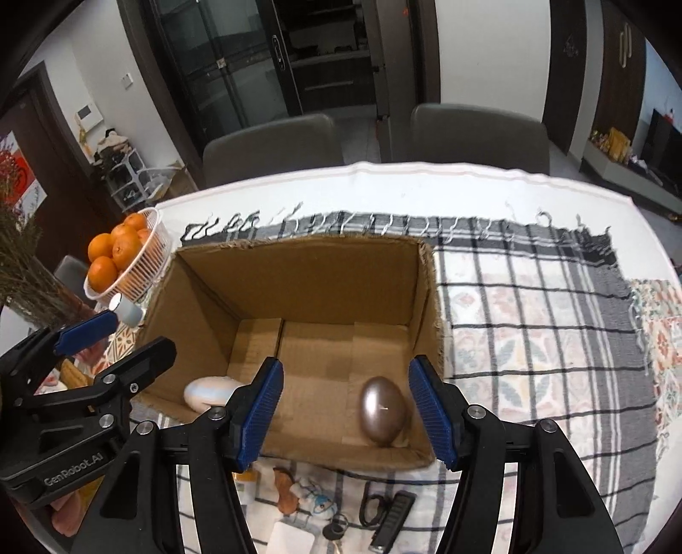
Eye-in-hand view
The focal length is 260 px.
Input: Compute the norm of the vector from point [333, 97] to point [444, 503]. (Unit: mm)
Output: 3415 millimetres
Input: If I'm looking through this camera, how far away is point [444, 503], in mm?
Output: 186 millimetres
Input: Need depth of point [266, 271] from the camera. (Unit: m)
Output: 0.232 metres
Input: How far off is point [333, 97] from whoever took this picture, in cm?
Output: 247.2 centimetres
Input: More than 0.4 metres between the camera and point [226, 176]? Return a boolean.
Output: true
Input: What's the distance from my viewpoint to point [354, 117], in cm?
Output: 241.3 centimetres
